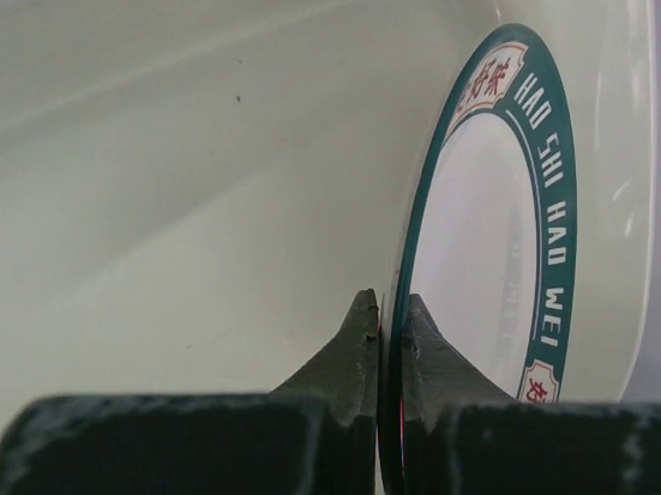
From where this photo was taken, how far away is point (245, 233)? Looking through the camera, point (245, 233) is about 19.4 centimetres away.
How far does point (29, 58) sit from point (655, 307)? The 3D distance between point (655, 307) and point (29, 58) comes to 33.0 centimetres.
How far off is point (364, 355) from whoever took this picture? Looking through the camera, point (364, 355) is about 9.9 centimetres away.
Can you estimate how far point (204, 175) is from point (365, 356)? A straight line from point (365, 356) to point (204, 175) would be 10.4 centimetres long.
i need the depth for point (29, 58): The depth at point (29, 58) is 14.3 centimetres.
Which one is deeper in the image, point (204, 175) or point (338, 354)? Of point (338, 354) and point (204, 175), the one farther from the camera is point (204, 175).
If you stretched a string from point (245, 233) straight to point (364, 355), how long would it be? The vector from point (245, 233) to point (364, 355) has a length of 10.6 centimetres.
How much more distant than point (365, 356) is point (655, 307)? Point (655, 307) is farther from the camera than point (365, 356) by 19.9 centimetres.
